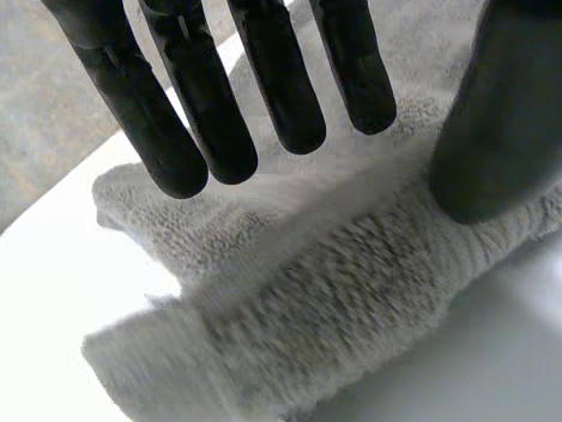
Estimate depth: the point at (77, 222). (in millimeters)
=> 548 millimeters
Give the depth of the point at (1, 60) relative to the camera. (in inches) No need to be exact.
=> 24 inches
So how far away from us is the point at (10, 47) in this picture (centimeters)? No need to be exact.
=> 60 centimeters
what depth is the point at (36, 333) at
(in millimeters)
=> 439 millimeters
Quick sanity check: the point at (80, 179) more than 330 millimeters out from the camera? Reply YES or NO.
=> YES
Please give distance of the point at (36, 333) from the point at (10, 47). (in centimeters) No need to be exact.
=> 37 centimeters
